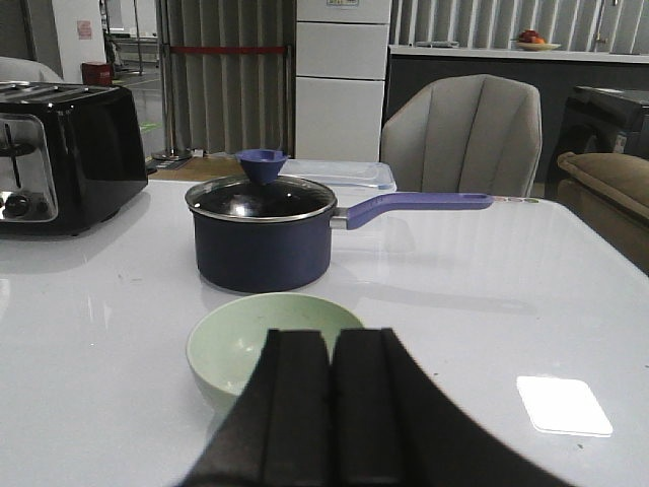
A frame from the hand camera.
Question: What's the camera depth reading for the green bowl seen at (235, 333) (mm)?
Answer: about 423mm

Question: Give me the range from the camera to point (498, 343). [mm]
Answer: about 479mm

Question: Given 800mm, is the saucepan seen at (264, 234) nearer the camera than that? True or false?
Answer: true

